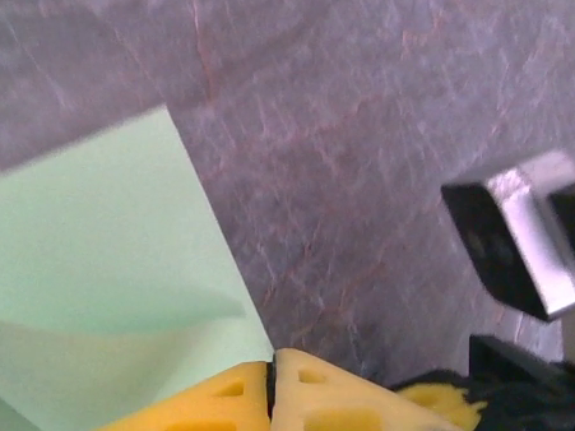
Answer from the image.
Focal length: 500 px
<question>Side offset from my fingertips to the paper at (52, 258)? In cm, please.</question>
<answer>4.9 centimeters left</answer>
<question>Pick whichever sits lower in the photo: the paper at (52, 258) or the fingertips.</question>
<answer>the fingertips</answer>
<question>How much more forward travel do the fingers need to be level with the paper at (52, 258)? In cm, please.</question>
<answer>roughly 2.1 centimeters</answer>
